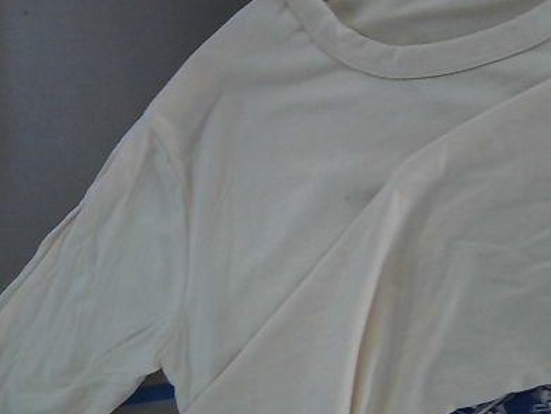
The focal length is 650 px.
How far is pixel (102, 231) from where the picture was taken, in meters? 0.418 meters
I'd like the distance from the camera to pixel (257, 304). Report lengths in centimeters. 36.2 centimeters
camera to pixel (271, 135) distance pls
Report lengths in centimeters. 37.1 centimeters
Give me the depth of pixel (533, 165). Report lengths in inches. 12.2 inches
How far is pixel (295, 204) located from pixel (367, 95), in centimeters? 7.1 centimeters
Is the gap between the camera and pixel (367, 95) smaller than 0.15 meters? No
